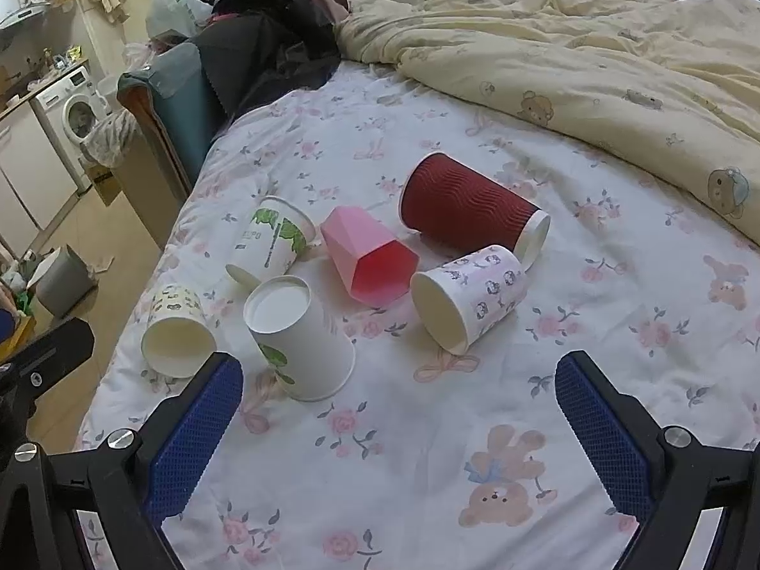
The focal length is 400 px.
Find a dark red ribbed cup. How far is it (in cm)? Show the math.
Location: (447, 202)
Endpoints: (457, 248), (491, 180)
Size in pixels = √((491 - 457)² + (248 - 180)²) = 76 px
Actual size ≈ 7.0 cm
Depth = focal length × actual size / size in pixels = 400 × 7.0 / 76 = 36.8 cm
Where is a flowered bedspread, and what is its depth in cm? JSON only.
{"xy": [433, 505], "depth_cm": 20.8}
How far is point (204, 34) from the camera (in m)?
0.661
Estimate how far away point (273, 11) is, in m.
0.972
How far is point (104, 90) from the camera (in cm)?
76.9
